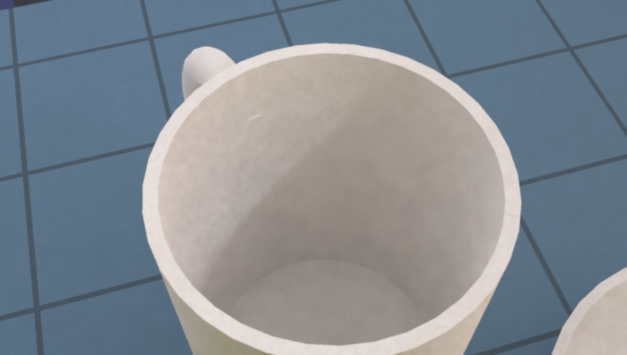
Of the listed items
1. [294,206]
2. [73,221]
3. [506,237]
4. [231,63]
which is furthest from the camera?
[73,221]

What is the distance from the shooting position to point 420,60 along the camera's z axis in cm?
29.6

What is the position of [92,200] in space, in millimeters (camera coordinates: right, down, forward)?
(-80, 8, 259)

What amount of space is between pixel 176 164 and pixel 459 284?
79 millimetres

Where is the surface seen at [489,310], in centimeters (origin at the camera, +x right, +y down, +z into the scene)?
(5.7, 4.4, 23.5)

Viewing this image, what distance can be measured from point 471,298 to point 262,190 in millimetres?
83

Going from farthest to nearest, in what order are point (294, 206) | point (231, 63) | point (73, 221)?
point (73, 221)
point (294, 206)
point (231, 63)

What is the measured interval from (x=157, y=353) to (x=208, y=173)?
0.08 metres

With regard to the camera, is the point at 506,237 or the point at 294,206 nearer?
the point at 506,237

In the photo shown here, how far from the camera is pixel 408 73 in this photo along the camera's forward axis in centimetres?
15.7

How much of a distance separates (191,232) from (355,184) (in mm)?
51

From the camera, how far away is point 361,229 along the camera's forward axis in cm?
22.0

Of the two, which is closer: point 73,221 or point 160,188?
point 160,188

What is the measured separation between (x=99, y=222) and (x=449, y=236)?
0.13m

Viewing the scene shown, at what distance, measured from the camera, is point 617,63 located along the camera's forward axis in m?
0.29

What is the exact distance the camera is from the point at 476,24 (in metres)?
0.31

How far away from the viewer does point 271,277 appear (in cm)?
23.7

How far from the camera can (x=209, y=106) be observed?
0.15 m

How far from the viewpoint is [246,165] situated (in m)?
0.18

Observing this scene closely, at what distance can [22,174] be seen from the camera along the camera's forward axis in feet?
0.87

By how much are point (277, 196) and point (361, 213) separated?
2.7cm

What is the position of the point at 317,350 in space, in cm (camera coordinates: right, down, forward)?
(0.1, 2.9, 12.1)
